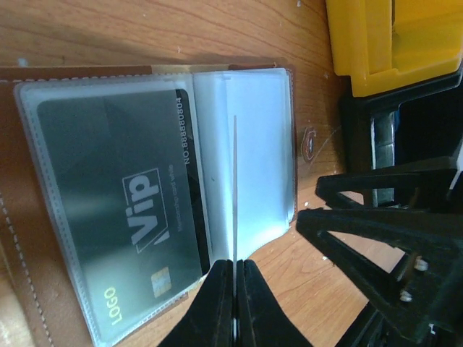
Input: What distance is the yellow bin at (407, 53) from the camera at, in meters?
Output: 0.217 m, roughly.
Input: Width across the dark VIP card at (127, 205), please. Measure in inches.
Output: I'd estimate 2.2 in.
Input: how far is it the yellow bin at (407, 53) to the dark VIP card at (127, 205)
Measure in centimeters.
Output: Just about 23.5 cm.
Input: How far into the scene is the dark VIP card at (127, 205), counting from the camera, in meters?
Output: The depth is 0.099 m.
